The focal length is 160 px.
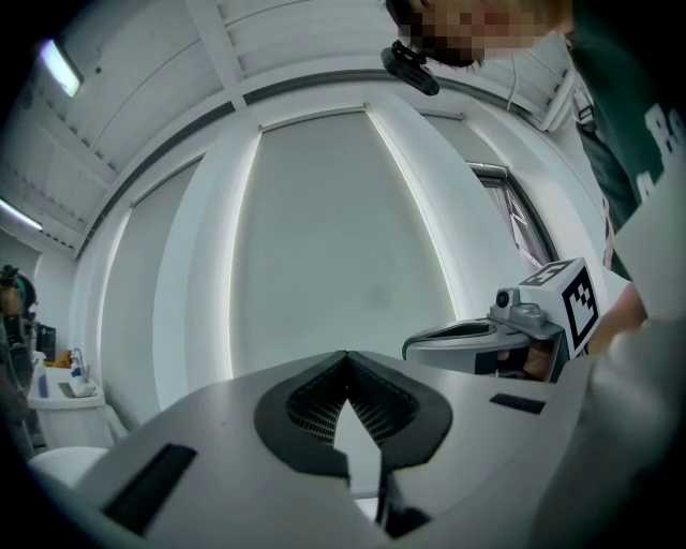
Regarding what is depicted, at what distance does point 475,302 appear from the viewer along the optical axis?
0.358 m

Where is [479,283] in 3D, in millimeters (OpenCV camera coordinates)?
(352, 25, 342)

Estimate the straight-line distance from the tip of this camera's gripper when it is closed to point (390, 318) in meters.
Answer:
0.373

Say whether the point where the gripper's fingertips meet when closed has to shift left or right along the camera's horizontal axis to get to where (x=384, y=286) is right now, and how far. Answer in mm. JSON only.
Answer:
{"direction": "right", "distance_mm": 118}

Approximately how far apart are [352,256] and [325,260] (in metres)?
0.088

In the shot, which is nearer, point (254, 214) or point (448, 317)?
point (448, 317)

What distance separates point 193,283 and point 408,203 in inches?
31.13

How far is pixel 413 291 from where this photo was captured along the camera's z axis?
1.535 ft

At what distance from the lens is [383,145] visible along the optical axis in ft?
2.285

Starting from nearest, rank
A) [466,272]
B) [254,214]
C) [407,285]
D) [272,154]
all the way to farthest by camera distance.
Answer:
[466,272] < [407,285] < [254,214] < [272,154]

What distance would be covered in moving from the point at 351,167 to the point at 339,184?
12.4 centimetres

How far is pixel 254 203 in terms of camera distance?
25.32 inches

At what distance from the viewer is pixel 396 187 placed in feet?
1.962

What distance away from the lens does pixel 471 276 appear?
36.9 cm

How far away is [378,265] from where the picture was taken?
1.648ft

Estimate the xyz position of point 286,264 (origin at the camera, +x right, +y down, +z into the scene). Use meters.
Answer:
(-0.190, -0.033, 0.533)

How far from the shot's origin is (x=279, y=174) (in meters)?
0.689

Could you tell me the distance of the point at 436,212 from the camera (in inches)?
18.56

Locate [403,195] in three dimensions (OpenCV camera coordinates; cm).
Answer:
(24.1, -31.1, 58.1)

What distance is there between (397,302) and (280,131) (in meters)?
1.272

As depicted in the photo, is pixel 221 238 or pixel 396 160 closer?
pixel 221 238

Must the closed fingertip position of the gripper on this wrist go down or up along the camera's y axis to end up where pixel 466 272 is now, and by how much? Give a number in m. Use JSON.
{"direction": "up", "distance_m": 0.057}

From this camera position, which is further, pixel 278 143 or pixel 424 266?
pixel 278 143

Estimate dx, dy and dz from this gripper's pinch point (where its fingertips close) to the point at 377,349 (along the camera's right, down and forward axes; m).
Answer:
(0.092, 0.159, 0.318)

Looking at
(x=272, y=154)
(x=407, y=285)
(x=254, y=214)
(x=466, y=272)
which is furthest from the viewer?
(x=272, y=154)

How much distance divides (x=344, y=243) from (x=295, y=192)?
339 millimetres

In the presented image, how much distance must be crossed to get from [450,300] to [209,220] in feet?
2.857
